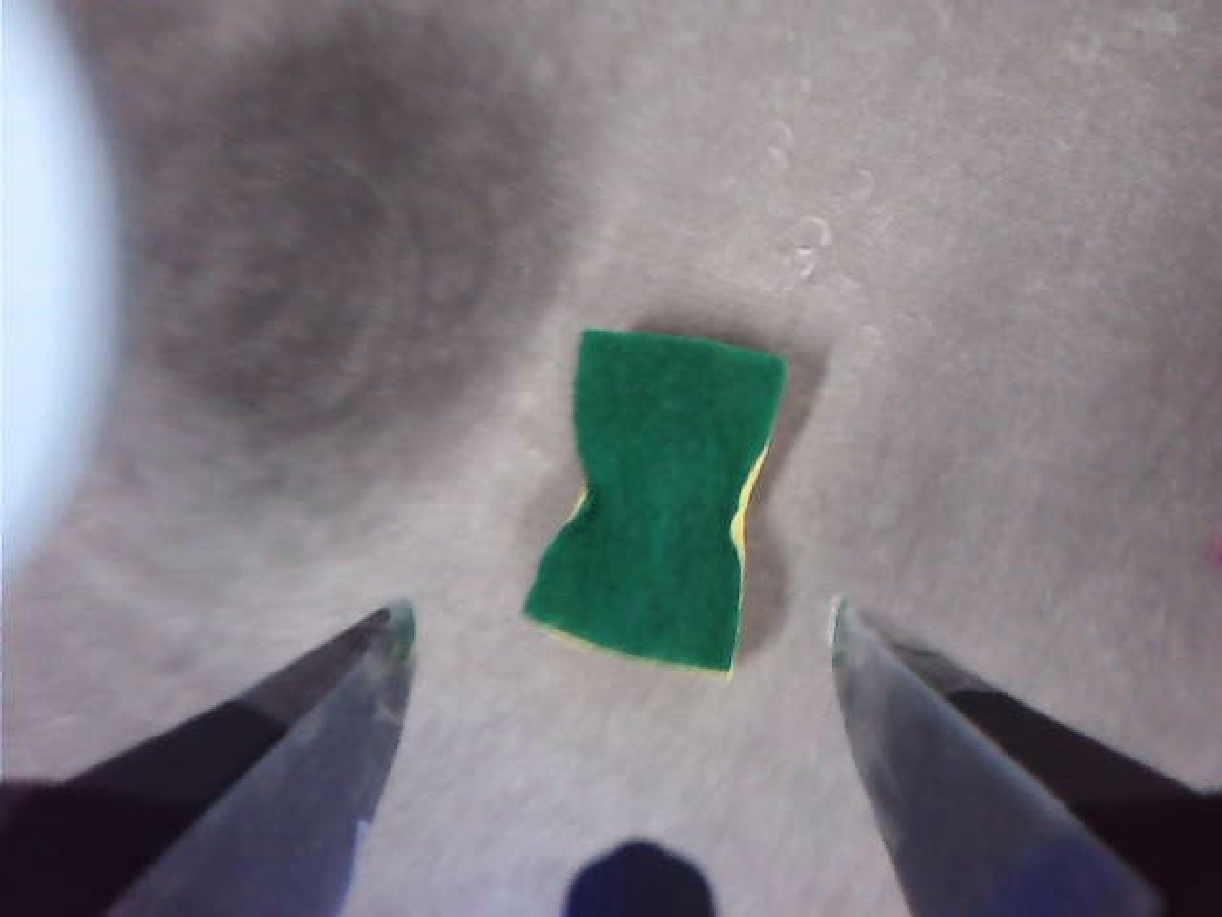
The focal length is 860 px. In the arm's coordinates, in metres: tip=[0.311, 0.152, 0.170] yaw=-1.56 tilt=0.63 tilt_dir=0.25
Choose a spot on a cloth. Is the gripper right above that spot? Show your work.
Cloth: pixel (659, 497)
Spot straight below the gripper: (694, 643)
Gap right in the image ≈ -0.011 m
Gap up in the image ≈ 0.043 m
Image right, in the arm's axes = (cos(yaw), sin(yaw)) = (cos(-1.56), sin(-1.56)) = (0.011, -1.000)
Image up, in the arm's axes = (-sin(yaw), cos(yaw)) = (1.000, 0.011)
Move = gap right × image right + gap up × image up = -0.011 × (0.011, -1.000) + 0.043 × (1.000, 0.011) = (0.043, 0.011) m
New position = tip + move = (0.311, 0.152) + (0.043, 0.011) = (0.354, 0.163) m
Length of the move = √(0.043² + 0.011²) = 0.044 m
Lined up (within 0.02 m)? 0.044 ≥ 0.02, so no
